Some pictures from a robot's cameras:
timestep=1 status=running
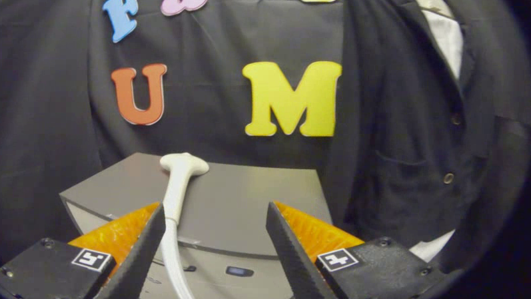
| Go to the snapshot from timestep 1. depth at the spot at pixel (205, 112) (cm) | 80.5 |
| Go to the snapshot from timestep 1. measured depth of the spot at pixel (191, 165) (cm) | 46.0 |
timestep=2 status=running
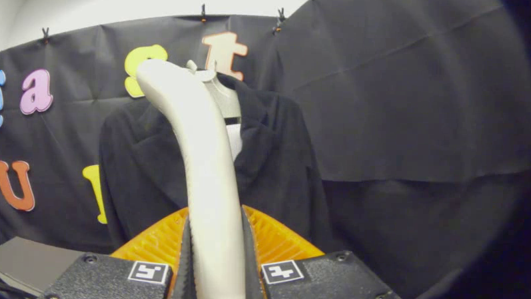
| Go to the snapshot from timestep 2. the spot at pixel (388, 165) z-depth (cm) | 52.3 |
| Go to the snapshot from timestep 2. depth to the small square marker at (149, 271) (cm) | 6.2 |
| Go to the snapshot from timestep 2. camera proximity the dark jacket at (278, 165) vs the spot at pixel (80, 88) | dark jacket at (278, 165) |
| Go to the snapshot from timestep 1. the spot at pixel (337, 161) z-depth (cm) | 39.8 |
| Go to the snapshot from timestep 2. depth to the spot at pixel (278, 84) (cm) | 96.3 |
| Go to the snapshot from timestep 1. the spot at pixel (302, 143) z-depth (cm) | 82.2 |
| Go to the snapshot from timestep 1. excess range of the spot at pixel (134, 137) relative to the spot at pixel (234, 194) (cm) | 43.7 |
